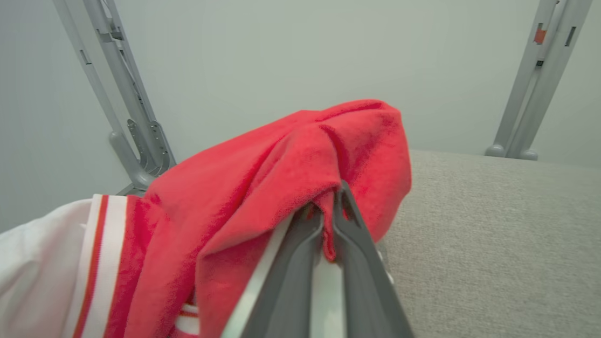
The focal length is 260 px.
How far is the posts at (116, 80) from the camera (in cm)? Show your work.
Real size ≈ 13.4 cm
Opposite edges: (93, 90), (138, 71)
Size in the image = sqrt((138 - 93)^2 + (90 - 71)^2) = 49 px
Depth = focal length * real size / size in the image = 260 * 13.4 / 49 = 71.1 cm
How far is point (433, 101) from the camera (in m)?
0.599
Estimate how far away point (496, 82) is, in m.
0.545
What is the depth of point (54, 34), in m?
0.550
